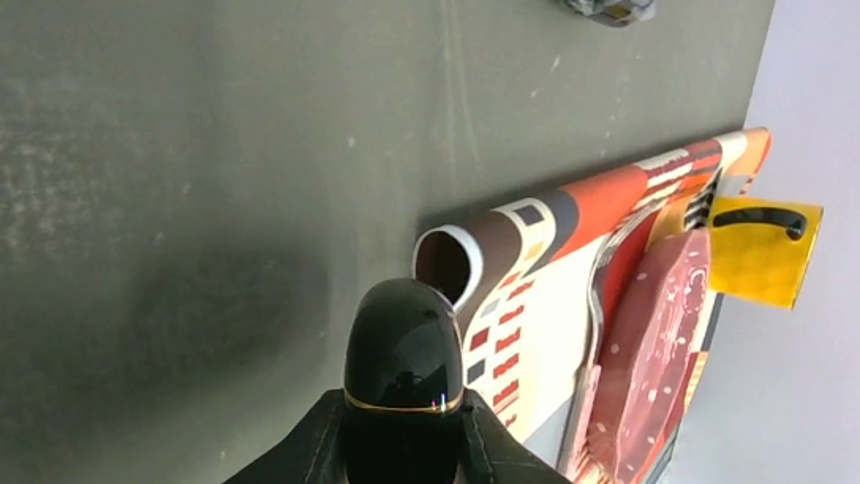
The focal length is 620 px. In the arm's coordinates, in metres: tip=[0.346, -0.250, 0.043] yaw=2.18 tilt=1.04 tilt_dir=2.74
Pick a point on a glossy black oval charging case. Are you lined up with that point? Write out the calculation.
Glossy black oval charging case: at (402, 404)
Going straight down, the gripper lands at: (316, 374)
Gap right in the picture ≈ -0.020 m (measured in the arm's xy plane; from this camera angle, the point appears right of the landing spot)
Gap up in the picture ≈ 0.015 m (measured in the arm's xy plane; from this camera angle, the point appears below the landing spot)
Picture right, in the arm's axes = (cos(yaw), sin(yaw)) = (cos(2.18), sin(2.18)) = (-0.572, 0.820)
Picture up, in the arm's axes = (-sin(yaw), cos(yaw)) = (-0.820, -0.572)
Move = gap right * picture right + gap up * picture up = -0.020 * (-0.572, 0.820) + 0.015 * (-0.820, -0.572) = (-0.001, -0.025) m
New position = tip + move = (0.346, -0.250) + (-0.001, -0.025) = (0.345, -0.275) m
Length of the move = sqrt((-0.001)^2 + (-0.025)^2) = 0.025 m
Lined up (within 0.02 m)? 0.025 >= 0.02, so no
